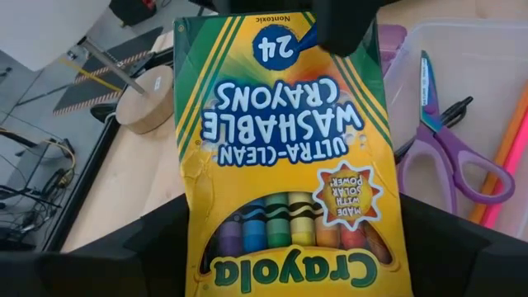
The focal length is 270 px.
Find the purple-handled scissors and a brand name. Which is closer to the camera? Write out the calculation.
Purple-handled scissors: pixel (437, 143), depth: about 22.2 cm
Brand name: pixel (268, 124), depth: about 8.6 cm
Compare the depths: 8.6 < 22.2
Answer: brand name
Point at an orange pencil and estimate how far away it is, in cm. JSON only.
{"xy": [490, 181], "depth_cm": 20.6}
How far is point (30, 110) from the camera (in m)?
3.69
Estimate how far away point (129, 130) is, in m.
0.51
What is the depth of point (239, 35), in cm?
8.8
